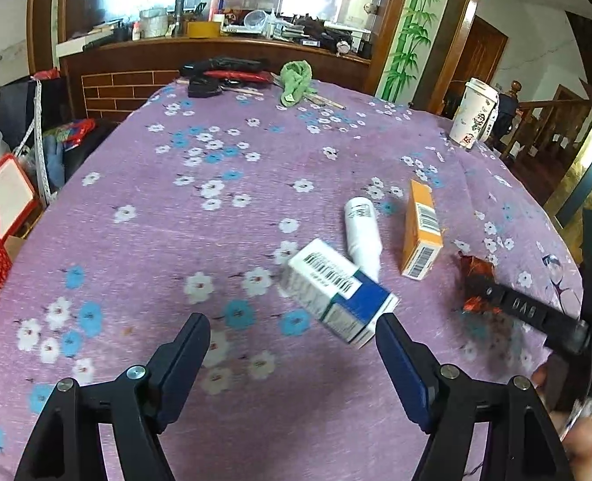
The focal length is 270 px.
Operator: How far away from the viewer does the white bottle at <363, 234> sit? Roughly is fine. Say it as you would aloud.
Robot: Twenty-three centimetres
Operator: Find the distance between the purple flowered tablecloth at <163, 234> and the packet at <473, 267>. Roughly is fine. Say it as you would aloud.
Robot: Thirty centimetres
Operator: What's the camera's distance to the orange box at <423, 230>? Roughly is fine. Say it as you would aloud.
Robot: Twenty-two centimetres
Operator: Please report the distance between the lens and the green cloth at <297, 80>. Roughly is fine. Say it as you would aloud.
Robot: Forty-eight centimetres
